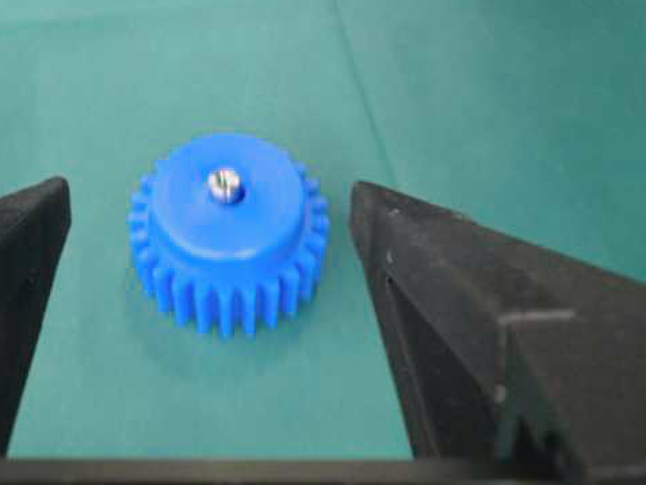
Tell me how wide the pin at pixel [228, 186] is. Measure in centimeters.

1.3 cm.

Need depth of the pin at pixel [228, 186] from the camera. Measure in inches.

13.0 in.

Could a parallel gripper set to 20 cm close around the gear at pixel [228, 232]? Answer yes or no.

Yes.

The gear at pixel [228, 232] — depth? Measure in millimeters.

325 mm.

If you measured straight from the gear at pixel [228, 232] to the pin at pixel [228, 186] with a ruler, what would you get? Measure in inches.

0.7 in.

